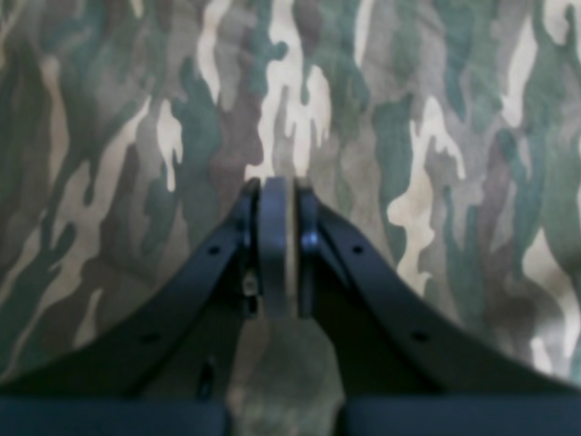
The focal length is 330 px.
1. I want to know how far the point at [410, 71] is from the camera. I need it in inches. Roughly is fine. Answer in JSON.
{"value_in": 7}
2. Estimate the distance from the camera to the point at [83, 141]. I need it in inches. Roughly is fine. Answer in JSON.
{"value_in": 7}
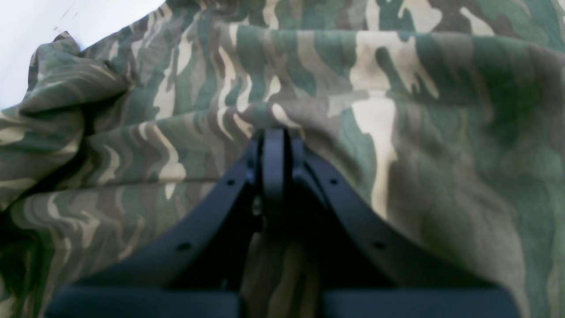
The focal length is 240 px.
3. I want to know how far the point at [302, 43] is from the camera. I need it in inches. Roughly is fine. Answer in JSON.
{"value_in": 5}
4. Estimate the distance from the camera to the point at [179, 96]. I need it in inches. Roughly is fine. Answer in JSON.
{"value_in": 6}
